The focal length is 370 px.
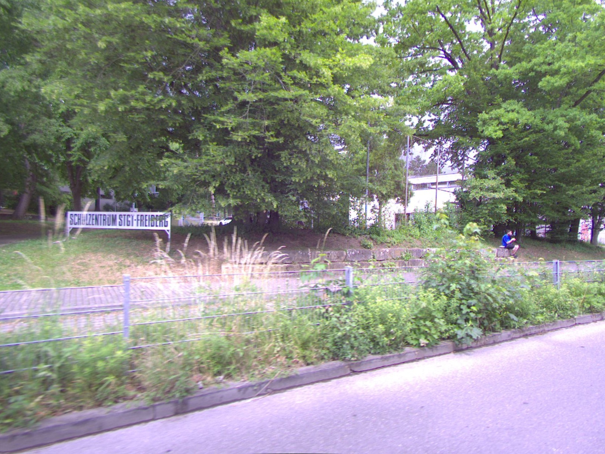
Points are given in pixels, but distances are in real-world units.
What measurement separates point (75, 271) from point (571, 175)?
20.5 m

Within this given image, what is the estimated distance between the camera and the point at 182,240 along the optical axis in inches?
461

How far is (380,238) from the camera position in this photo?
14049 millimetres

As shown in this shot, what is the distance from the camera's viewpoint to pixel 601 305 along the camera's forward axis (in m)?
7.39

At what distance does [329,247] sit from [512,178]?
1054 cm

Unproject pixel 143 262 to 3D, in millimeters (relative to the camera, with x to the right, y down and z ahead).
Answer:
(-4358, 928, 10139)

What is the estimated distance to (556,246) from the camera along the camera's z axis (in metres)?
22.3

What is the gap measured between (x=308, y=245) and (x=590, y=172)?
14.2 m

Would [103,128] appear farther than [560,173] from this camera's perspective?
No

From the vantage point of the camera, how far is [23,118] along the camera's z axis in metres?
12.9

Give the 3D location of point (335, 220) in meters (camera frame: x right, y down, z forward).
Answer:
(1.11, -0.22, 12.65)

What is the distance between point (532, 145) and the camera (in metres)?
17.7

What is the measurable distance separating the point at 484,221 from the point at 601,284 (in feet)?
36.5

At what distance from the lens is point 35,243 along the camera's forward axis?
448 inches

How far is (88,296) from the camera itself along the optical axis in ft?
23.0

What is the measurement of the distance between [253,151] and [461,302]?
22.8ft

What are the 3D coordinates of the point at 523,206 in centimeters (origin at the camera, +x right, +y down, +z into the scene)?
(1104, -96, 1870)

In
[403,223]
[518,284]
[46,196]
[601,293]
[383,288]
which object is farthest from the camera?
[46,196]

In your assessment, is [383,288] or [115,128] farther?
[115,128]

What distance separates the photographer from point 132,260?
1023 centimetres

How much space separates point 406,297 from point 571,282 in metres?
4.12

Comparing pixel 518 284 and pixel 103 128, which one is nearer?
pixel 518 284

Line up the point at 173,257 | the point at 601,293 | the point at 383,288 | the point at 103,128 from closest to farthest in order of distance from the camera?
the point at 383,288 < the point at 601,293 < the point at 103,128 < the point at 173,257
